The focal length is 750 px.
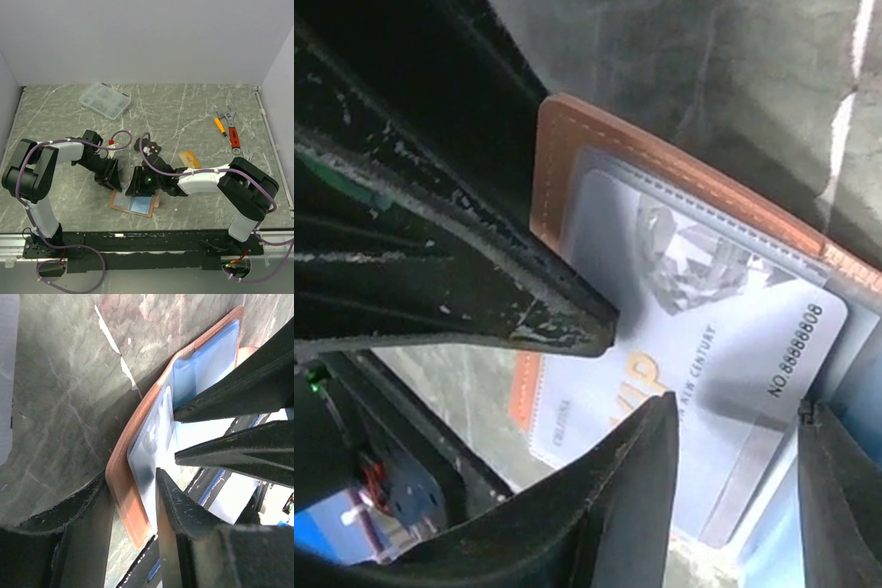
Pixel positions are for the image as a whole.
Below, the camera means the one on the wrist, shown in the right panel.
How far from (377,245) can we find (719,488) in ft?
0.288

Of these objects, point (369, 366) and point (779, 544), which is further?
point (369, 366)

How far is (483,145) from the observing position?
0.507 ft

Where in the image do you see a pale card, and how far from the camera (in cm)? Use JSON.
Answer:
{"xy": [709, 349], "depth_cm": 14.8}

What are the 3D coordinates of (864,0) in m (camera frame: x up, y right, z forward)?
(0.046, 0.043, 0.112)

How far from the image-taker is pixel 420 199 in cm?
12.3

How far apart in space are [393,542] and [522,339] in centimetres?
33.6

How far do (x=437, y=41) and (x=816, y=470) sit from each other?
0.099 meters

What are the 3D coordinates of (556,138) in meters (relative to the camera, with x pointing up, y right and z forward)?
(0.029, -0.005, 0.147)

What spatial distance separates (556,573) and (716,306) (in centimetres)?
8.1

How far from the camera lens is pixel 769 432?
0.149 m

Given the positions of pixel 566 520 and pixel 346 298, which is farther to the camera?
pixel 346 298

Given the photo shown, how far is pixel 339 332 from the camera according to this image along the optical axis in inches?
5.89

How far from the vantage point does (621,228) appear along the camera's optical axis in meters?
0.147

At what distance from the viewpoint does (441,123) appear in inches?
6.03

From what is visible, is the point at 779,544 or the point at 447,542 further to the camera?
the point at 779,544

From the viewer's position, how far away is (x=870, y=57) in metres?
0.114

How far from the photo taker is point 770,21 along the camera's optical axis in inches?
5.05
